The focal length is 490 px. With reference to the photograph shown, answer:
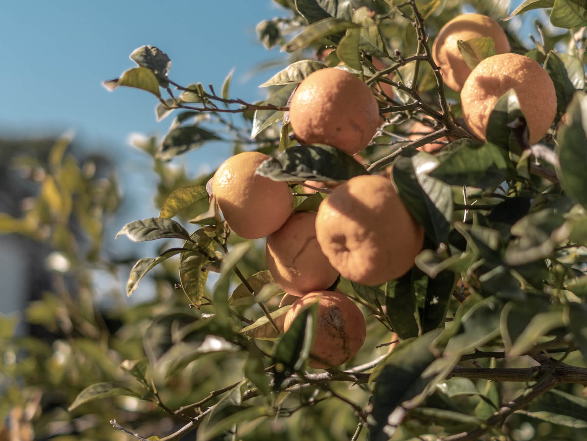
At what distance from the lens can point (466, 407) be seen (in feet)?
2.92

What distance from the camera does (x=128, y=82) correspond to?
1.79 ft

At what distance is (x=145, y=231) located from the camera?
53cm

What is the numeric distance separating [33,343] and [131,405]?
349 mm

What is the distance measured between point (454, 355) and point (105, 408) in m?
1.29

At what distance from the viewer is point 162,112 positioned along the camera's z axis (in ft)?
2.43

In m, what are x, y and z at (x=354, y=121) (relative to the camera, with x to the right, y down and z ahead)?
(0.06, -0.10, 0.49)

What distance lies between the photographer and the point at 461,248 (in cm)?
42

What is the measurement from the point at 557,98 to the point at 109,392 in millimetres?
674

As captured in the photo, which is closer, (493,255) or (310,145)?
(493,255)

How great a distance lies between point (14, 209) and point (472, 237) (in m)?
17.0

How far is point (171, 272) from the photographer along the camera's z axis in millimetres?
1419

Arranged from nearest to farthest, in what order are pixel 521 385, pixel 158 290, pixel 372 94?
pixel 372 94 → pixel 521 385 → pixel 158 290

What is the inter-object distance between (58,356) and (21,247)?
41.5 ft

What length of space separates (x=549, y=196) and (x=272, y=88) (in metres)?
0.61

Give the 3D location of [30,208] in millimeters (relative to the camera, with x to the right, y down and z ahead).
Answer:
(-762, -34, 1441)

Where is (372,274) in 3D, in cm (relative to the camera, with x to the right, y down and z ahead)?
(7, 5, 44)

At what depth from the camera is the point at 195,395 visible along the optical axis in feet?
4.02

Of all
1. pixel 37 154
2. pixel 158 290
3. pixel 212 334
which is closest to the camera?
pixel 212 334

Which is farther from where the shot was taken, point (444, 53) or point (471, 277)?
point (444, 53)

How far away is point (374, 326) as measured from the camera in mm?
886

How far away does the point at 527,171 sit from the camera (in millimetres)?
427

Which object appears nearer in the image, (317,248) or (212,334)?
(212,334)
